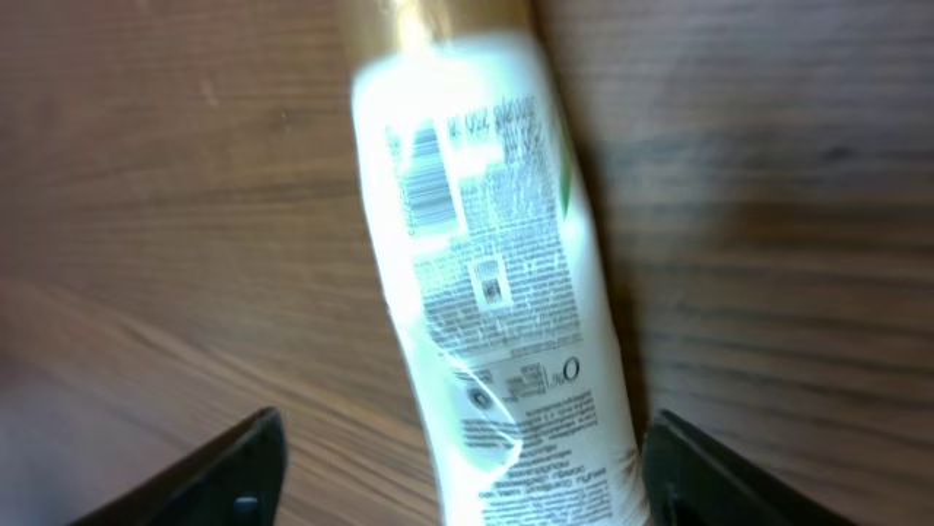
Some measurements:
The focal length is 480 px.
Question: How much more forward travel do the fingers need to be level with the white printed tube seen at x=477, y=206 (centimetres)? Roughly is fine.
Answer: approx. 4 cm

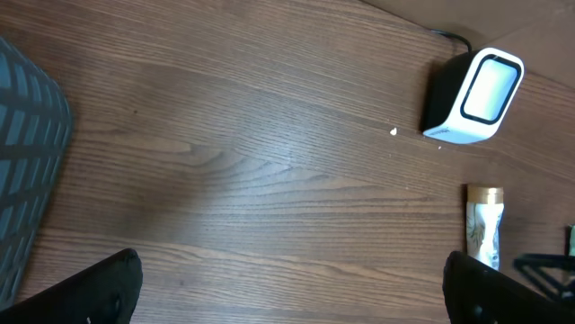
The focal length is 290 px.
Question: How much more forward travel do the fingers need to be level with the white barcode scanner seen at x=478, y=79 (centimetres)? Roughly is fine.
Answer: approx. 32 cm

